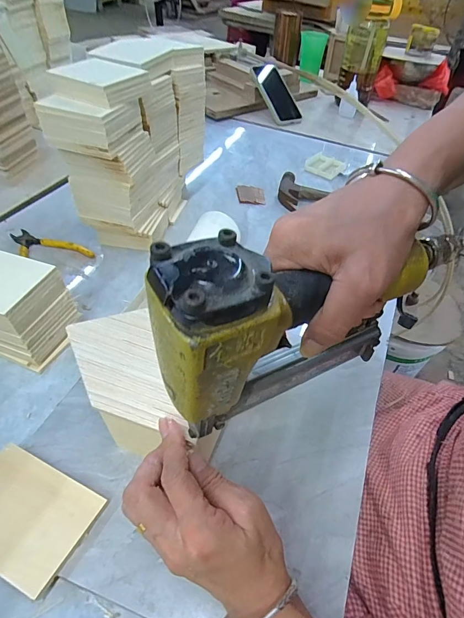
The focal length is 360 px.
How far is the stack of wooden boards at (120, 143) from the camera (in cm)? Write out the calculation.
Edge pixels: (126, 37), (125, 248)
Real size ≈ 31.0 cm
Size in pixels = √((126 − 125)² + (248 − 37)²) = 211 px
Depth = focal length × real size / size in pixels = 360 × 31.0 / 211 = 52.9 cm
